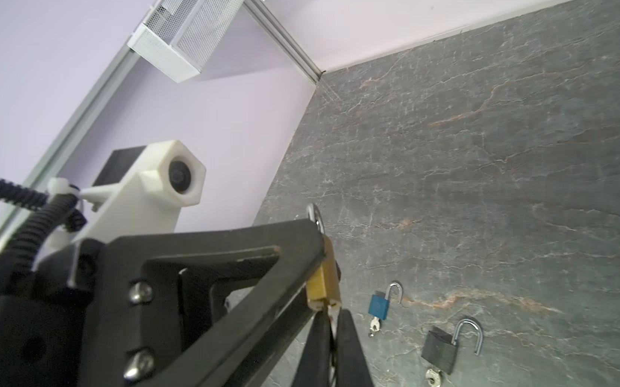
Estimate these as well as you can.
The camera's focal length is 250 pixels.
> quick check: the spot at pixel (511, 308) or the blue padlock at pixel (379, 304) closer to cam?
the spot at pixel (511, 308)
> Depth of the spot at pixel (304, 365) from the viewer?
about 6.8 centimetres
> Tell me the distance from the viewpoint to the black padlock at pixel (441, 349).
about 27.4 centimetres
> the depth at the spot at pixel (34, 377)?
about 7.8 centimetres
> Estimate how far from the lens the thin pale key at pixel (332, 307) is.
about 9.3 centimetres
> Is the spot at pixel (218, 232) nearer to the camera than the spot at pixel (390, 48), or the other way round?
the spot at pixel (218, 232)
